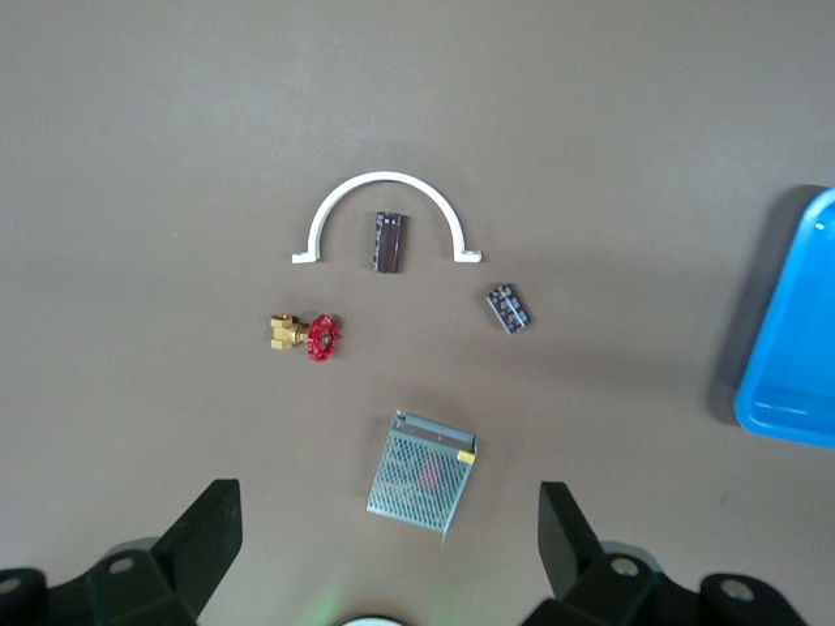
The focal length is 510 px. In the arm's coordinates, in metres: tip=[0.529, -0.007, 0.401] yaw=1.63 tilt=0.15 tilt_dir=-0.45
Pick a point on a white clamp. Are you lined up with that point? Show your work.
White clamp: pixel (462, 254)
Going straight down, the gripper lands at: (438, 295)
Gap right in the image ≈ 0.026 m
Gap up in the image ≈ 0.047 m
Image right, in the arm's axes = (cos(yaw), sin(yaw)) = (cos(1.63), sin(1.63)) = (-0.059, 0.998)
Image up, in the arm's axes = (-sin(yaw), cos(yaw)) = (-0.998, -0.059)
Move = gap right · image right + gap up · image up = 0.026 · (-0.059, 0.998) + 0.047 · (-0.998, -0.059) = (-0.048, 0.023) m
Target = tip + move = (0.529, -0.007) + (-0.048, 0.023) = (0.481, 0.016) m
Distance to move = √((-0.048)² + 0.023²) = 0.053 m
Lined up (within 0.02 m)? 0.053 ≥ 0.02, so no
